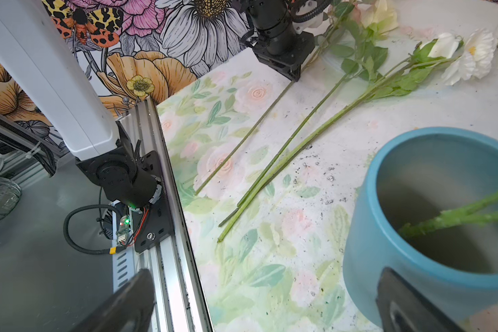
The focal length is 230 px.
In the tool frame, what's the up-or-down component of the offset to the blue vase from the tool axis (centimeters)?
up 2.2

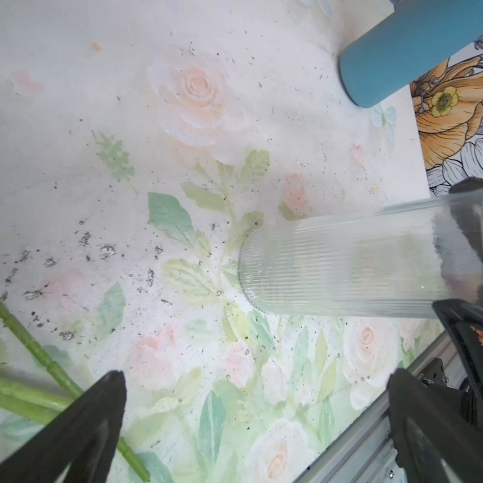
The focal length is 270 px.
In the tool frame, what's the up-or-down component of the offset to the tall teal tumbler from the tool axis (centimeters)?
up 15.0

